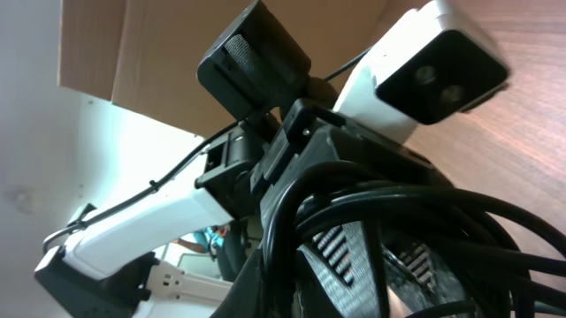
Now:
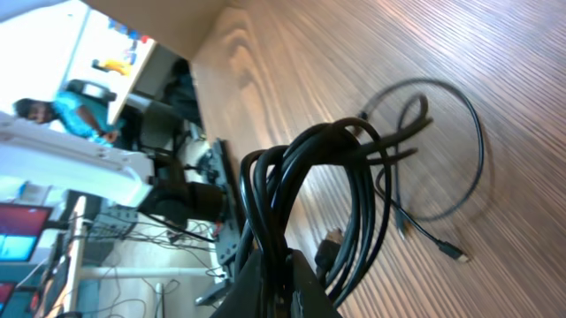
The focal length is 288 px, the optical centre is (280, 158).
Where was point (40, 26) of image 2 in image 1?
[175, 147]
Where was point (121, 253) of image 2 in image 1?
out of view
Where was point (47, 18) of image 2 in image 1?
[180, 141]
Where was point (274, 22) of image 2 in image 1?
hidden
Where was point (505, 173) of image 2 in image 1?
out of view
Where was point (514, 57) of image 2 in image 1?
out of view
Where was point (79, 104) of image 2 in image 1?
hidden
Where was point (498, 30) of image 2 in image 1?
out of view
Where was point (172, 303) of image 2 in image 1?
out of view
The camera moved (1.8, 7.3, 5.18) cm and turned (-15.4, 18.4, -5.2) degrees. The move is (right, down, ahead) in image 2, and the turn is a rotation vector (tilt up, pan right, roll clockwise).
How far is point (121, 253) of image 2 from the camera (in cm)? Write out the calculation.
Same point in image 1: out of view, so can't triangulate
Depth ≈ 302.5 cm
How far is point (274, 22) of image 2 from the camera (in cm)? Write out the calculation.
Same point in image 1: hidden, so can't triangulate
Depth ≈ 56.6 cm
